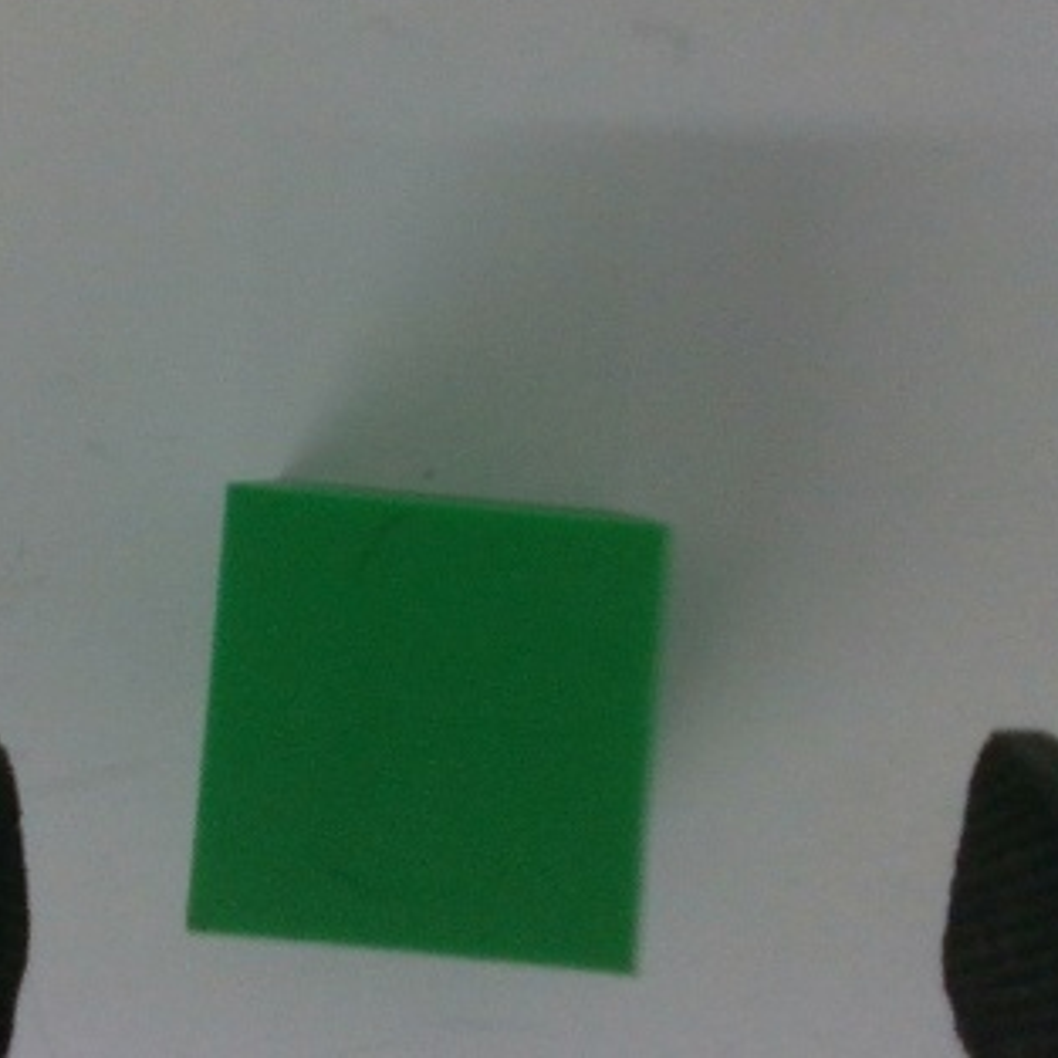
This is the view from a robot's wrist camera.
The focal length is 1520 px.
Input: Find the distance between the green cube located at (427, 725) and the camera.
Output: 16 cm
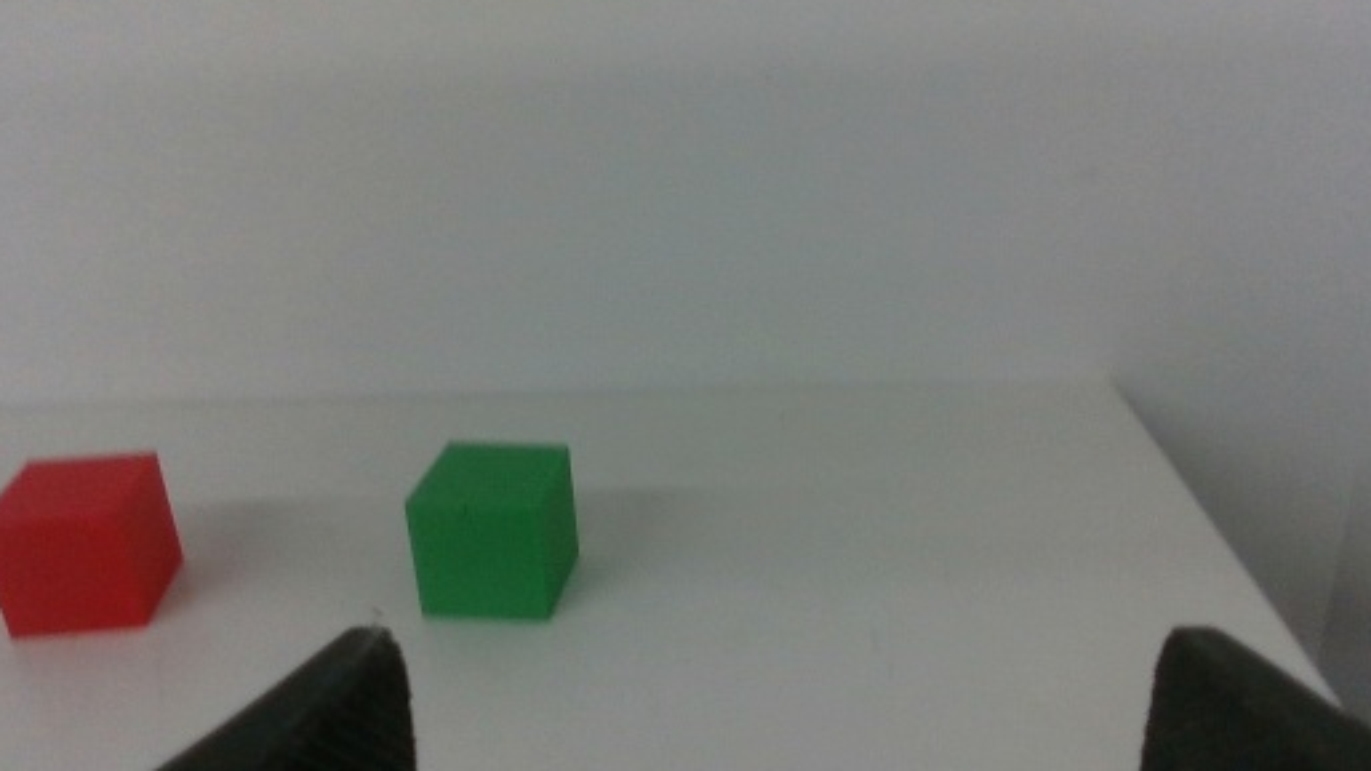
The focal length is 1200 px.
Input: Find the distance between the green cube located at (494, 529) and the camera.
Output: 45 cm
